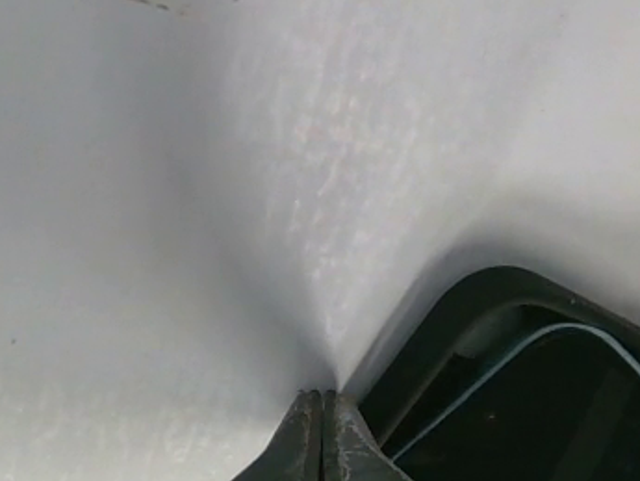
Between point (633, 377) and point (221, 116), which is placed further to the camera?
point (633, 377)

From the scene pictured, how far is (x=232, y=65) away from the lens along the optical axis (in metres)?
0.11

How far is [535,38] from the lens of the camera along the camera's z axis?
0.12m

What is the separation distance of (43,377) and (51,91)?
52 millimetres

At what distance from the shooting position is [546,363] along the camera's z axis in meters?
0.15

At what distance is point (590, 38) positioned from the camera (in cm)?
12.6

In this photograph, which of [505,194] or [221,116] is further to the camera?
[505,194]

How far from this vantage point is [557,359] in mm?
151

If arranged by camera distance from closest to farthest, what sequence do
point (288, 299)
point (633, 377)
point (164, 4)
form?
point (164, 4) < point (288, 299) < point (633, 377)

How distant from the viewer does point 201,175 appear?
0.394ft

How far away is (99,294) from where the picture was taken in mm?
125

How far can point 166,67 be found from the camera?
0.364 feet

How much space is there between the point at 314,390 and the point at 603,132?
2.91 inches

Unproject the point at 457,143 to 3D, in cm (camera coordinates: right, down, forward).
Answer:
(2.4, -1.7, 12.9)

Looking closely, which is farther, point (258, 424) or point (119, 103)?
point (258, 424)

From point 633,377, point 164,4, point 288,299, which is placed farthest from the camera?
point 633,377

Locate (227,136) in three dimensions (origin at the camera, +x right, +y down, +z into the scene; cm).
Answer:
(-1.5, -1.6, 11.8)

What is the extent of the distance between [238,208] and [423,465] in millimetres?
72

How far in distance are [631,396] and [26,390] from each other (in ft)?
0.42

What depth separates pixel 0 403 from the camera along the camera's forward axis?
12.9 cm

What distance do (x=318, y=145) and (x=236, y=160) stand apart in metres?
0.01

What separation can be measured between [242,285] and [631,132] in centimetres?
7.8

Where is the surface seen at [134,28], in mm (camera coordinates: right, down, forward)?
(-27, -30, 108)
